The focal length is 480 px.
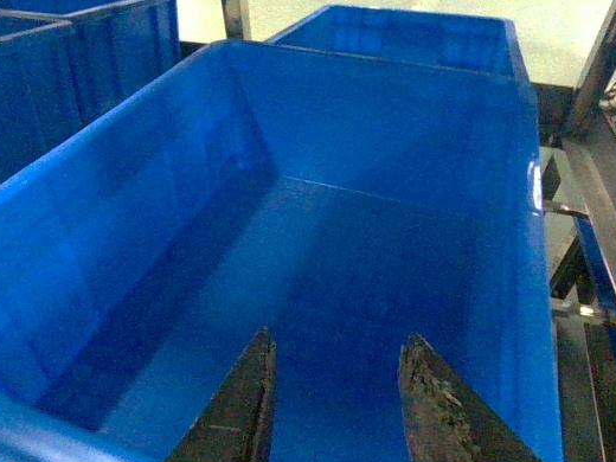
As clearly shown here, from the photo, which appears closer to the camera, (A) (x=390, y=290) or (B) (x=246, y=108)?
(A) (x=390, y=290)

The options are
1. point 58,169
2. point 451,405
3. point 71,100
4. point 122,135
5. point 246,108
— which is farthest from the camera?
point 71,100

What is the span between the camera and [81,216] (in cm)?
35.5

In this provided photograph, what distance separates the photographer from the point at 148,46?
89.8 cm

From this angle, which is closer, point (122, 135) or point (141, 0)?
point (122, 135)

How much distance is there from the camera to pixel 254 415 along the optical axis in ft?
0.24

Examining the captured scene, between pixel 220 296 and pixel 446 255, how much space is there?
0.777 ft

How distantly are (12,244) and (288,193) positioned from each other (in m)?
0.33

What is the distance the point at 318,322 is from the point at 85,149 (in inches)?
9.50

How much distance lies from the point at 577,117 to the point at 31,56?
2.867ft

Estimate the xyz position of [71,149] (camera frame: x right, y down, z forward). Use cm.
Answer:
(-17.0, -5.8, 33.5)

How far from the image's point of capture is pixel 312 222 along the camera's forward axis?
539mm

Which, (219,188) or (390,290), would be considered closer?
(390,290)

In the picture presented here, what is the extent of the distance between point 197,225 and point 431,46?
601 millimetres

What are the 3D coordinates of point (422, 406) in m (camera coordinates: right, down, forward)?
(0.020, 0.030, 0.081)

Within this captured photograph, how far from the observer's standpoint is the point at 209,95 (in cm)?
50.5

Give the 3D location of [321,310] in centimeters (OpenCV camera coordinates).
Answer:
(1.2, 7.5, 44.3)

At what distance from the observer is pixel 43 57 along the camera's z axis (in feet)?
2.09

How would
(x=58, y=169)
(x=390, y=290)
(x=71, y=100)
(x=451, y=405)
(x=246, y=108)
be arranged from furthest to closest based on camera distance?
(x=71, y=100) > (x=246, y=108) > (x=390, y=290) > (x=58, y=169) > (x=451, y=405)

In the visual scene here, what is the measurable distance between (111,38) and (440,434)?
87.3 centimetres

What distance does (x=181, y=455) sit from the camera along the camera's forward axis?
0.07 m

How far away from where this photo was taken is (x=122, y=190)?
39.8 centimetres

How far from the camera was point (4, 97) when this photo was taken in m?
0.59
